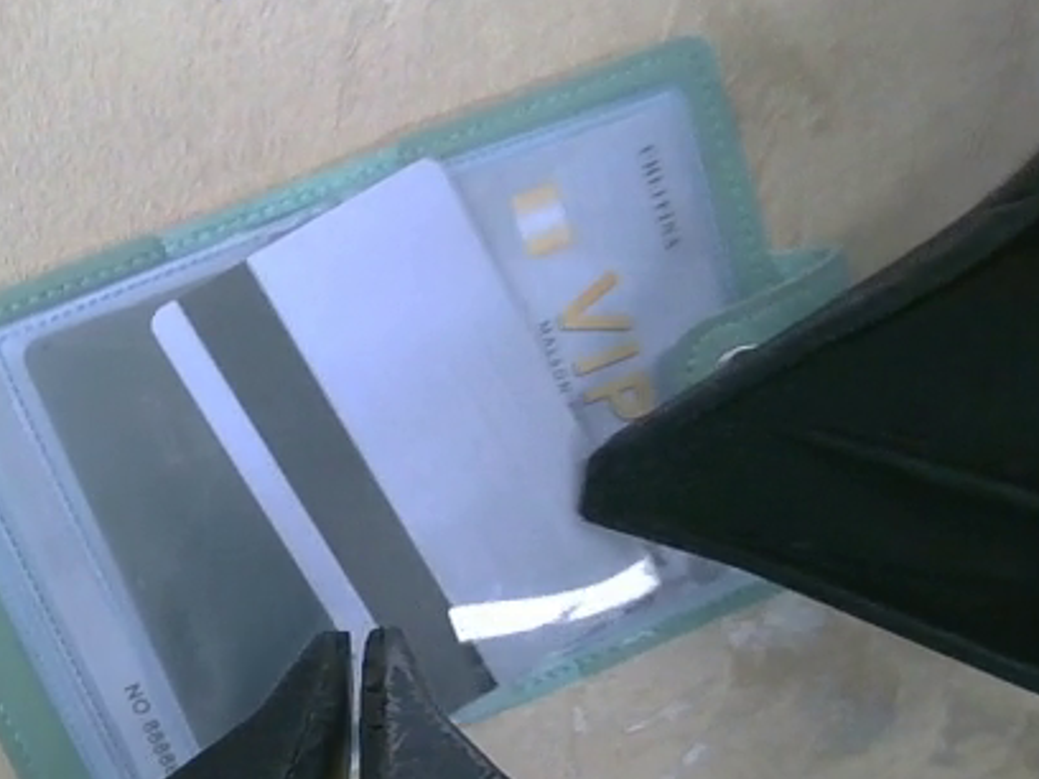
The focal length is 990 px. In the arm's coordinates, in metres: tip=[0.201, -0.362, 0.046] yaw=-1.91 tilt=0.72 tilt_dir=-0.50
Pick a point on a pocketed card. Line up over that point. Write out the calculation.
Pocketed card: pixel (362, 365)
Spot straight below the gripper: (338, 600)
Offset right in the picture ≈ 0.004 m
Offset up in the picture ≈ 0.043 m
Picture right, in the arm's axes = (cos(yaw), sin(yaw)) = (cos(-1.91), sin(-1.91)) = (-0.333, -0.943)
Picture up, in the arm's axes = (-sin(yaw), cos(yaw)) = (0.943, -0.333)
Move = offset right * picture right + offset up * picture up = 0.004 * (-0.333, -0.943) + 0.043 * (0.943, -0.333) = (0.039, -0.018) m
Target = tip + move = (0.201, -0.362) + (0.039, -0.018) = (0.240, -0.380) m
Length of the move = sqrt(0.039^2 + (-0.018)^2) = 0.043 m
Lined up to begin with (within 0.02 m)? 0.043 >= 0.02, so no
